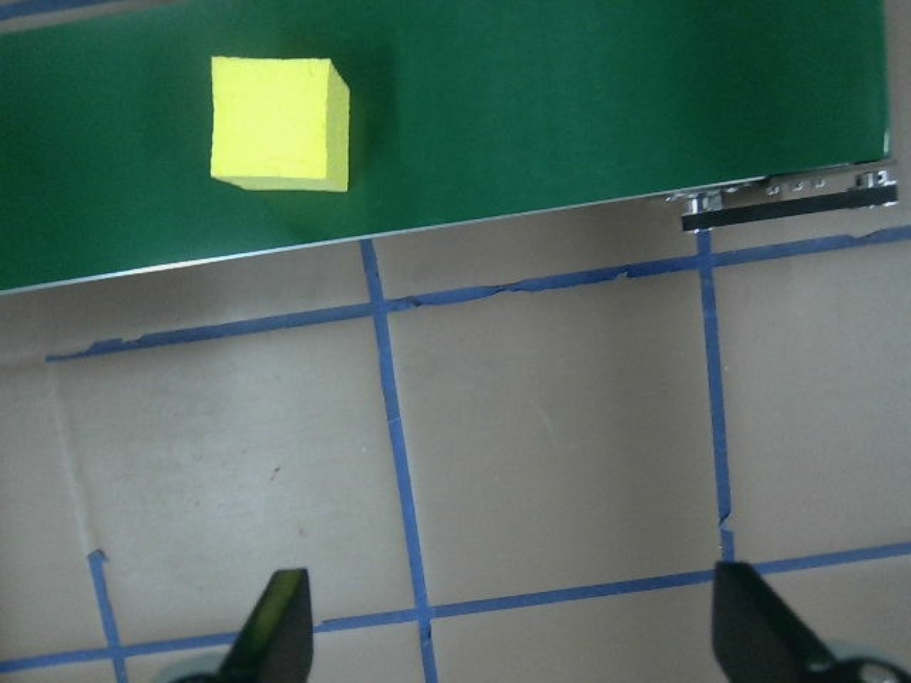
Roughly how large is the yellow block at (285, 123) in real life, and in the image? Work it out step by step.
Physical span ≈ 7.5 cm
Edges: (214, 123), (348, 123)
Span in pixels = 348 - 214 = 134 px
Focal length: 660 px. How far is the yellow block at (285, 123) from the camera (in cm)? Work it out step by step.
Depth = focal length · physical span / span in pixels = 660 · 7.5 / 134 = 36.9 cm
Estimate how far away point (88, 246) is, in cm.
41.1
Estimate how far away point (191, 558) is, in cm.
52.7
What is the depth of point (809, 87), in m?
0.399
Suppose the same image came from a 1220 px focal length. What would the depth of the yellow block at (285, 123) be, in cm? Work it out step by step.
Depth = focal length · physical span / span in pixels = 1220 · 7.5 / 134 = 68.3 cm
